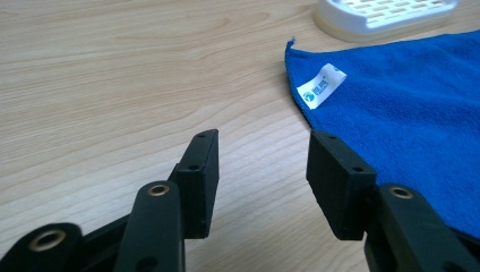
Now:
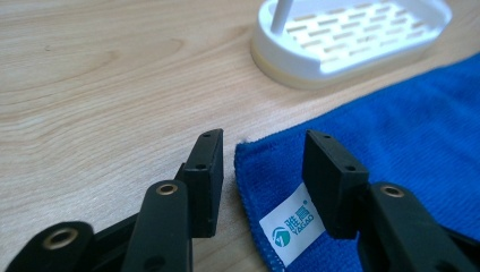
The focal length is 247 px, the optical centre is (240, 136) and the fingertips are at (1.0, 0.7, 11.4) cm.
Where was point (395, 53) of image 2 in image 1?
[421, 19]
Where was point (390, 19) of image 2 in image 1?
out of view
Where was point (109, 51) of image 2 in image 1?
[223, 18]
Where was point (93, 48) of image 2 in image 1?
[213, 16]
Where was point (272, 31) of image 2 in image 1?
out of view
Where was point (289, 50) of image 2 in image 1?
[343, 10]
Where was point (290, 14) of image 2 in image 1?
out of view
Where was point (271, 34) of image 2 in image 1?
[330, 1]
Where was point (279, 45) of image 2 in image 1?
[335, 7]
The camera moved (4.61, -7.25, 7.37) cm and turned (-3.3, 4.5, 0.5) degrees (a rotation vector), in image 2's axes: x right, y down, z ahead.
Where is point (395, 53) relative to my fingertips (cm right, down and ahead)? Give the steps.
Match in image 1: (421, 19)
Lens distortion: small
Without the rotation = (421, 19) rotated by (3.3, -4.5, -0.5) degrees = (396, 6)
Parallax in y = 6 - 53 = -47 px
Pixels from centre = 6 - 136 = -130 px
Depth = (focal length * move down - pixels from centre * move ahead) / parallax = (247 * (-7.25) - (-130) * 7.37) / (-47) = (-1790.75 - (-958.1)) / (-47) = -832.65 / (-47) = 17.7 cm
Right of the camera: about 11.3 cm
Down from the camera: about -6.0 cm
From the fingertips = (right, down, depth) - fingertips = (11.3, -6.0, 17.7) - (1.0, 0.7, 11.4) = (10.3, -6.7, 6.3) cm
If I closed now, would that point be between the fingertips? no
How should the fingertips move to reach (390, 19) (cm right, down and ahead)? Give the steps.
Match in image 1: out of view, so can't triangulate
Depth: about 20.0 cm
Right of the camera: about 12.3 cm
Down from the camera: about -9.6 cm
From the fingertips = (right, down, depth) - fingertips = (12.3, -9.6, 20.0) - (1.0, 0.7, 11.4) = (11.3, -10.3, 8.6) cm
If I closed now, would that point be between the fingertips? no
